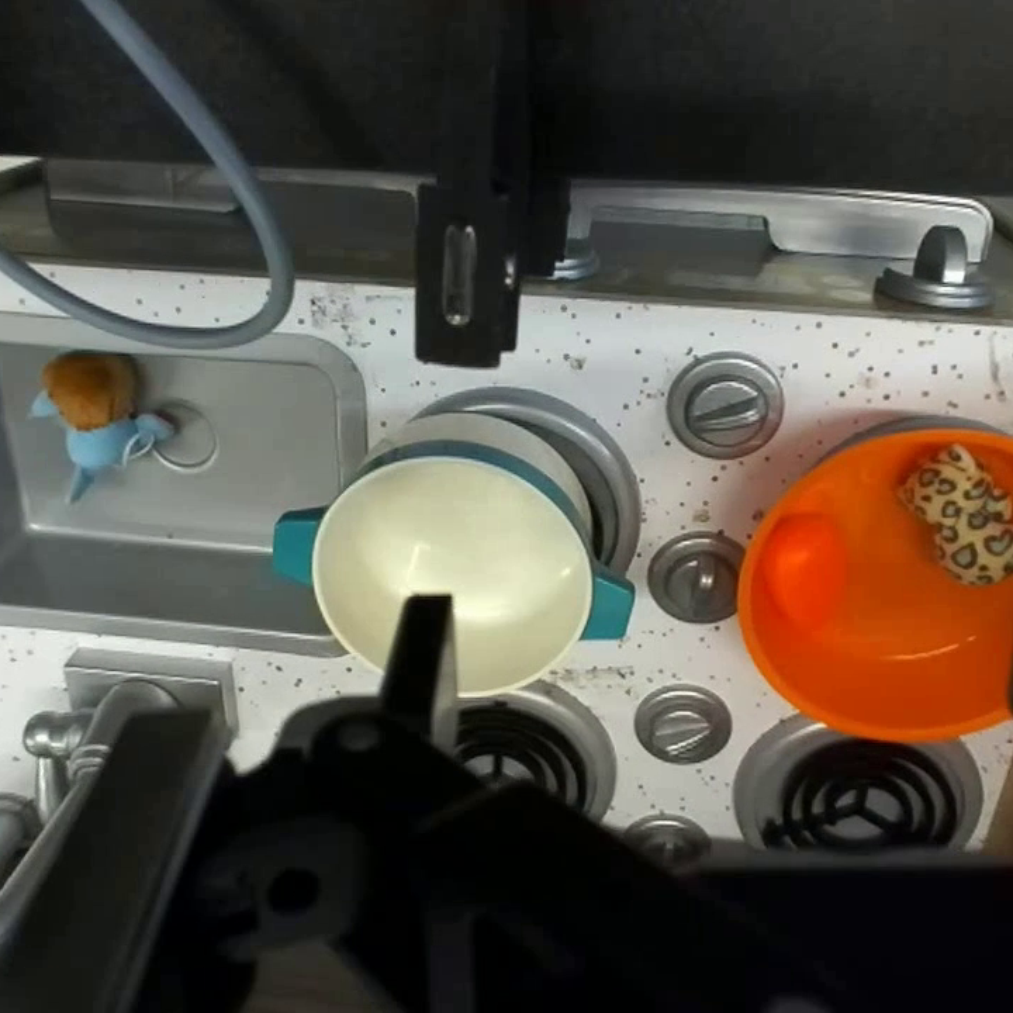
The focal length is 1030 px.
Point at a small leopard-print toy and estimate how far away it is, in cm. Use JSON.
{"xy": [950, 494], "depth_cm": 44.9}
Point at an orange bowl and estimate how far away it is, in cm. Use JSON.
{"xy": [881, 642], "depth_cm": 51.7}
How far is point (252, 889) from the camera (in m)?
0.10
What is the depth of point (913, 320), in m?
0.46
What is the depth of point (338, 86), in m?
0.21
